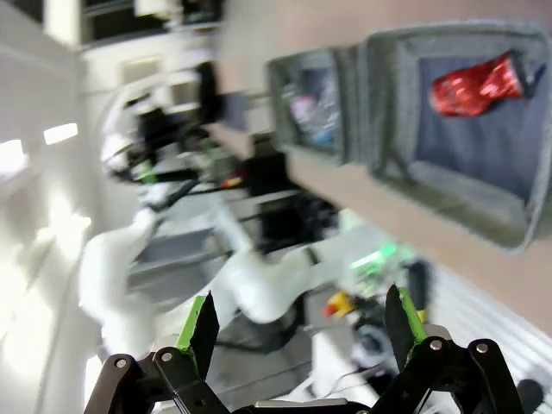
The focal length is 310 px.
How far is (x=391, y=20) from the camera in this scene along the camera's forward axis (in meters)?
0.413

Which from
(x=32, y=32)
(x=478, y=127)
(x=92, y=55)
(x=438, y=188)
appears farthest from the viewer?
(x=92, y=55)

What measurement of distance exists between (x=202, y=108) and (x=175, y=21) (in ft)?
9.050

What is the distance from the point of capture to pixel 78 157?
12.543 feet

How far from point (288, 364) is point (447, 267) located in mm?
3163

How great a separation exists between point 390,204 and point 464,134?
0.706ft

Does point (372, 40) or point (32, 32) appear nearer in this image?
point (372, 40)

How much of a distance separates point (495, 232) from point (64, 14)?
521.0 cm

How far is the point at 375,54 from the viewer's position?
395 mm

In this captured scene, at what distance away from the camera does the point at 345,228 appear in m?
0.956

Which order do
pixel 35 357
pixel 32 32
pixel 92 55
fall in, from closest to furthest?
pixel 35 357 < pixel 32 32 < pixel 92 55

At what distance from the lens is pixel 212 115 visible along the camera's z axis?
79.86 inches

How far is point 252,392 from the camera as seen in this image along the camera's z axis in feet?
9.684

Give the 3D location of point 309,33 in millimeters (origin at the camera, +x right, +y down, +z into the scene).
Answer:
(82, -416, 649)

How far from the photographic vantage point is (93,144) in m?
4.491

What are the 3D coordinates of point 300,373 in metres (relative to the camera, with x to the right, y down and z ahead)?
(0.288, 1.712, 3.122)

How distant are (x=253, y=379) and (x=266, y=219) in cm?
172.2

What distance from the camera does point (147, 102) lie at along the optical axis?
1.613 ft

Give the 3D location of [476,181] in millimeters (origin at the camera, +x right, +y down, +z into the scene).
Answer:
(263, -42, 352)

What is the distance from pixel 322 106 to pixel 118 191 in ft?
16.235

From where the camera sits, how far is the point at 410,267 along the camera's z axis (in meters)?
0.674

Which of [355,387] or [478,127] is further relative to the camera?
[355,387]
